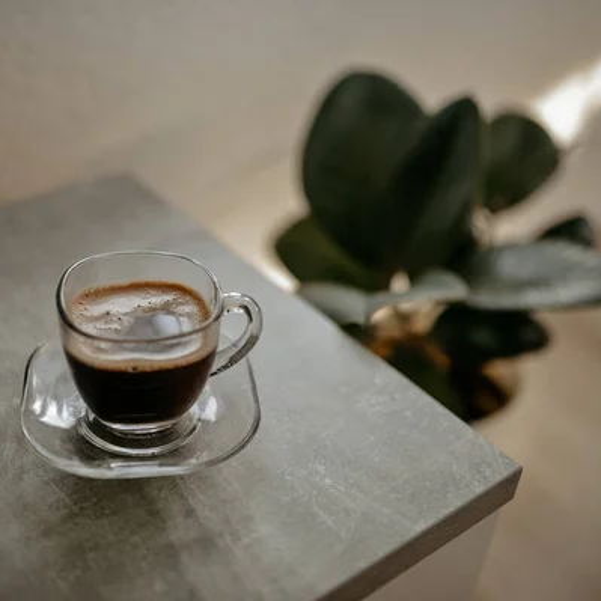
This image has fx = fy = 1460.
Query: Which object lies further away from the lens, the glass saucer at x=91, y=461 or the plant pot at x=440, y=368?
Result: plant pot
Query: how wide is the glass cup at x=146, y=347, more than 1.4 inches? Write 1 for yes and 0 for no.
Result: 1
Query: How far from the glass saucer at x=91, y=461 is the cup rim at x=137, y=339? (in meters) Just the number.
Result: 0.07
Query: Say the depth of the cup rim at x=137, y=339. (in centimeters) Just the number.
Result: 67
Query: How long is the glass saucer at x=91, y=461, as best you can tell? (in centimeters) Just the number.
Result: 12
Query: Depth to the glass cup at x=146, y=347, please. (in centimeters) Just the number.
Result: 68
